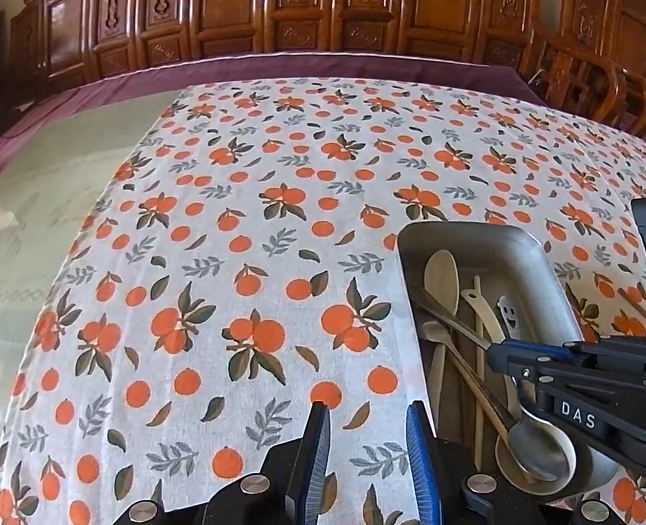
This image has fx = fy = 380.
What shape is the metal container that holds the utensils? It is rectangular with rounded corners.
How do the spot at x=562, y=463 and pixel x=502, y=269 compare, which is closer to the camera? the spot at x=562, y=463
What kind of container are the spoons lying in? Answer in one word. Tray
please estimate depth for pixel x=308, y=383
Use inches. 9.8 inches or so.
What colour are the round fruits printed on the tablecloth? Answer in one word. Orange
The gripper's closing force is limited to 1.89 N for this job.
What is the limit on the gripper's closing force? 1.89 N
